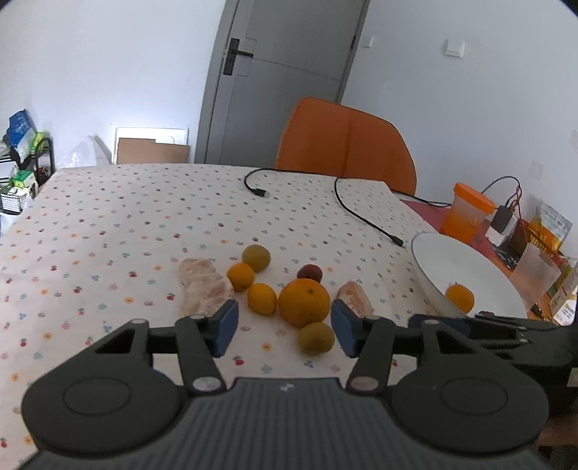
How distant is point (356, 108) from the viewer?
143.5cm

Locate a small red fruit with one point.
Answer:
[310, 273]

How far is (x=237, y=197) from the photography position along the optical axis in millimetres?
375

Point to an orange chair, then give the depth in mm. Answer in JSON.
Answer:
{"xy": [347, 145], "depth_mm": 743}

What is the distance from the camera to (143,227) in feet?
0.875

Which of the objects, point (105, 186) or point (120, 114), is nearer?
point (105, 186)

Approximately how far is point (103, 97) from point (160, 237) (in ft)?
4.848

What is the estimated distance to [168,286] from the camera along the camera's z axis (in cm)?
21.2

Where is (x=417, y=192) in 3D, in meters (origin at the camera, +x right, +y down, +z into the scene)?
(0.576, -0.216, 1.073)

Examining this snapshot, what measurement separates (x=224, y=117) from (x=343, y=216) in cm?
131.6

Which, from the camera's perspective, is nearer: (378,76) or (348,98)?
(378,76)

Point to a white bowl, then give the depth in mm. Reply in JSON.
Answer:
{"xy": [430, 250], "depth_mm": 339}

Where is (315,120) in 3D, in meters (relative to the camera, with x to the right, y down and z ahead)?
(0.075, -0.319, 0.657)

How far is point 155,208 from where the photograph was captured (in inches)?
11.88

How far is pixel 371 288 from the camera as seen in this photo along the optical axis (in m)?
0.273

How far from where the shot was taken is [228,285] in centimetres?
20.3

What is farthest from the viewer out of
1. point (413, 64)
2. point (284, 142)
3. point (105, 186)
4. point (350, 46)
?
point (350, 46)

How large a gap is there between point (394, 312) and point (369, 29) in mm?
1742

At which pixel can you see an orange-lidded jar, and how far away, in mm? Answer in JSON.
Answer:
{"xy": [466, 213], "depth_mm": 436}

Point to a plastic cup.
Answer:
[536,275]

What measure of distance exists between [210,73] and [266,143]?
0.568m

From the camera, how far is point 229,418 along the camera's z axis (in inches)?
1.84
